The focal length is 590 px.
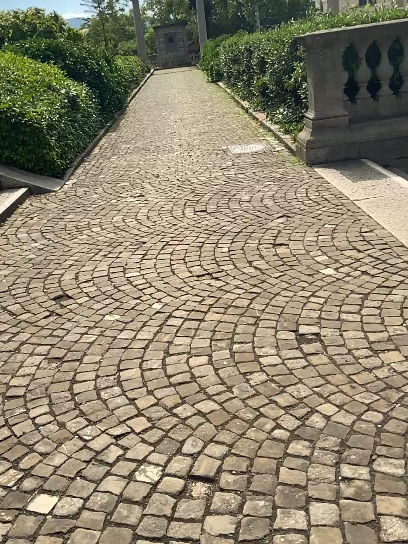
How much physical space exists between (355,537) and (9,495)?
1196 mm

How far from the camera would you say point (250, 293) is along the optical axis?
359 cm

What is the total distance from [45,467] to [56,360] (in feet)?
2.85

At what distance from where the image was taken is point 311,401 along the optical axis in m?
2.49

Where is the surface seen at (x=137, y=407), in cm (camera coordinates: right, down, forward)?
(-29, 58, 257)

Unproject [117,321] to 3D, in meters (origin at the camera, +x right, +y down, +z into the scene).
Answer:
(-0.50, 0.29, 3.43)

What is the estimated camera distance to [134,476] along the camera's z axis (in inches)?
85.2

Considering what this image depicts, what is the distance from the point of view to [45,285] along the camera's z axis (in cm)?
415

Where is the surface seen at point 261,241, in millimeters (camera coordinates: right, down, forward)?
(433, -233, 4448)

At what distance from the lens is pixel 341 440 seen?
2.23 m

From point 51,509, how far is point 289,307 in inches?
69.4

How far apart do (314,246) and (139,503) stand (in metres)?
2.61

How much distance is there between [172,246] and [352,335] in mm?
1930

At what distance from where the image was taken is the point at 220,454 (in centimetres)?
222

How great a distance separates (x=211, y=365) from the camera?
2841mm

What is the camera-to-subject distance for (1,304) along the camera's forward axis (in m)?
3.89

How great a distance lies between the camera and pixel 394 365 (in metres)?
2.68

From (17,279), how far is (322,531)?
313 centimetres
